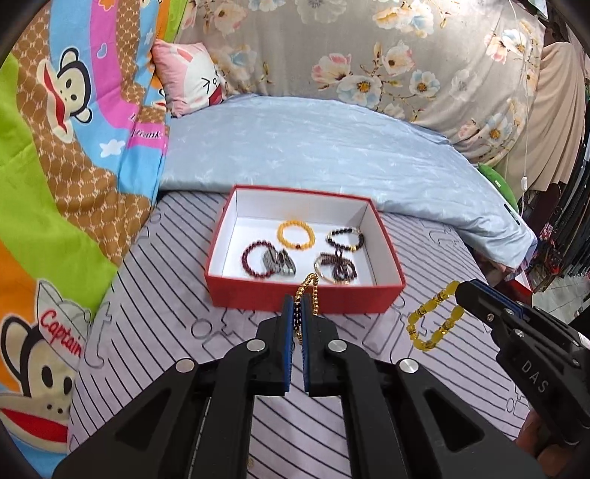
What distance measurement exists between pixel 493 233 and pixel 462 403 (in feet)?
2.171

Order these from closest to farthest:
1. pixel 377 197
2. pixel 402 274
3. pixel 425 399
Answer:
pixel 425 399
pixel 402 274
pixel 377 197

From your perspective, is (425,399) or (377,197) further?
(377,197)

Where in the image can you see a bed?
(154, 372)

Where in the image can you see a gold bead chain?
[310,288]

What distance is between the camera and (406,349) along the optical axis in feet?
0.813

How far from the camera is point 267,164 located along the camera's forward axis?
1.529ft

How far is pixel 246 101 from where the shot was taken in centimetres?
85.5

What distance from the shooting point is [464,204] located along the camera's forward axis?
512 millimetres

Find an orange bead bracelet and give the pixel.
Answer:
(297,235)

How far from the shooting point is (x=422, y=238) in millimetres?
413

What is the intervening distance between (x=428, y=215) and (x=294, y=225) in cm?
30.9

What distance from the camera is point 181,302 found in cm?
25.8

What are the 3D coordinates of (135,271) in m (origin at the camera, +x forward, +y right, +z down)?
(0.273, -0.231, 0.046)

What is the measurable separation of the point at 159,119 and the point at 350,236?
0.585 m

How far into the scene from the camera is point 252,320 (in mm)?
259

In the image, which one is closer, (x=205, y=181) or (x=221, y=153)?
(x=205, y=181)

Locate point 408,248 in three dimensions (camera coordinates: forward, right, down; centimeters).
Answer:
(38.6, 20.7, 1.5)

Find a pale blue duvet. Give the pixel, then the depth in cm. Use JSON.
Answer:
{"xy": [315, 147], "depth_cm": 57.6}

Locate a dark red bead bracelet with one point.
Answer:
(255,263)

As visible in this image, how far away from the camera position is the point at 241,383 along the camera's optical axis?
58 mm

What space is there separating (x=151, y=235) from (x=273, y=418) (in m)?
0.322

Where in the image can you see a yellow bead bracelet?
(433, 320)
